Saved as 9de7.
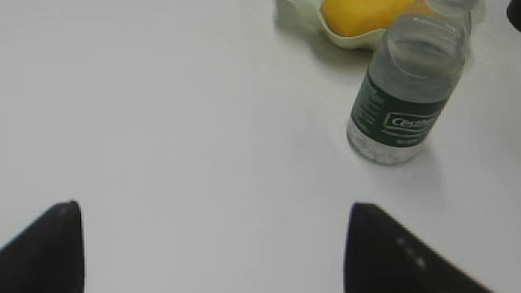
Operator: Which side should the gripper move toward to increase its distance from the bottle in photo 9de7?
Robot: Left.
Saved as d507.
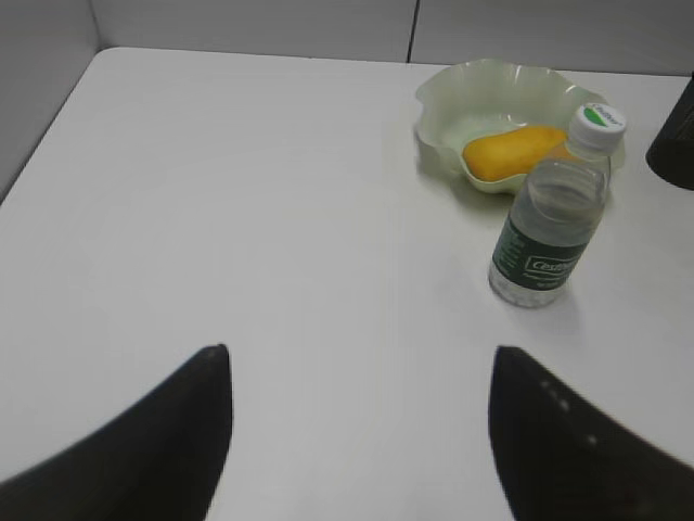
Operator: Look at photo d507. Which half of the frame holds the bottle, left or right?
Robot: Right.
